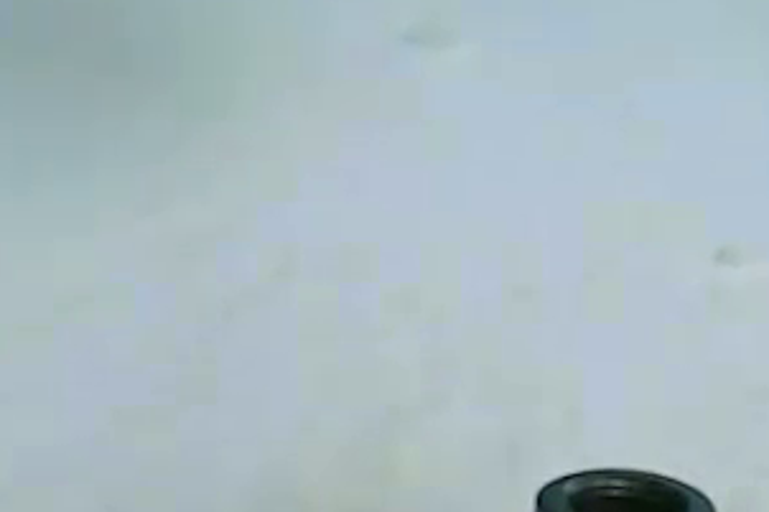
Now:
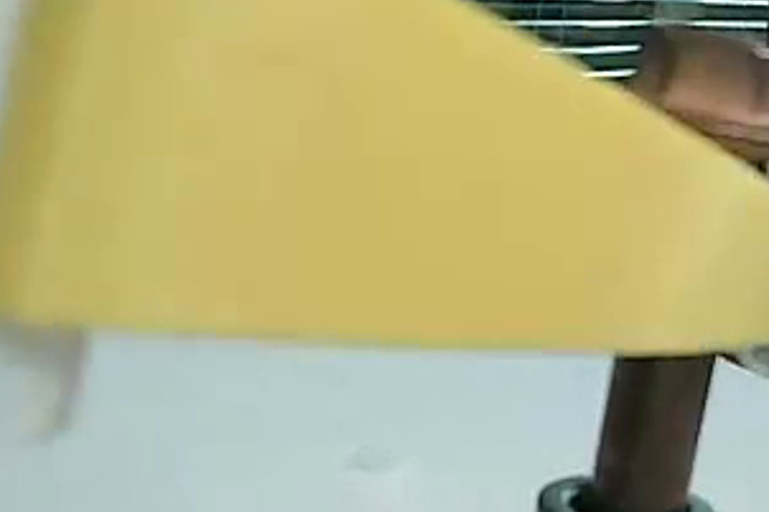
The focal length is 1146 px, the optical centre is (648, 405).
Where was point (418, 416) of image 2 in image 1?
[470, 3]
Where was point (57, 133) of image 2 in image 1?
out of view
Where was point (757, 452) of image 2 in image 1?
out of view
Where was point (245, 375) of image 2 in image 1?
out of view
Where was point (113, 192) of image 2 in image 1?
out of view
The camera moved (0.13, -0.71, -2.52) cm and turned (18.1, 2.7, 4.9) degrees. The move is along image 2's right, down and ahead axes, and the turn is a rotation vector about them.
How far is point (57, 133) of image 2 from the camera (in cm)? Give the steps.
Match in image 1: out of view, so can't triangulate
Depth ≈ 5.4 cm
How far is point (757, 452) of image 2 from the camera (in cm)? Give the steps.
Match in image 1: out of view, so can't triangulate
Depth ≈ 48.9 cm
